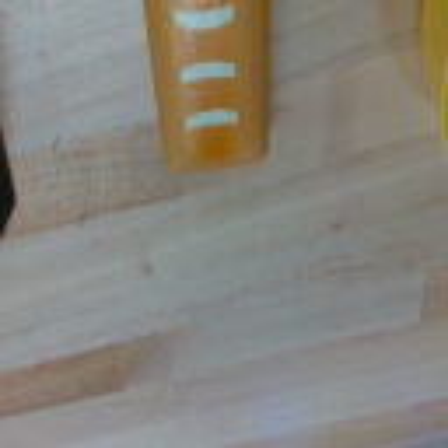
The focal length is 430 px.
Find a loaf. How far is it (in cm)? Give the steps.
Position in the image: (218, 82)
Edges: (155, 85), (267, 85)
Apparent size = 267 - 155 = 112 px
Physical size ≈ 4.6 cm
Distance = focal length * physical size / apparent size = 430 * 4.6 / 112 = 17.7 cm
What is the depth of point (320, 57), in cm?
19.8
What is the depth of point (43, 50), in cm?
18.8
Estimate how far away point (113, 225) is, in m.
0.236
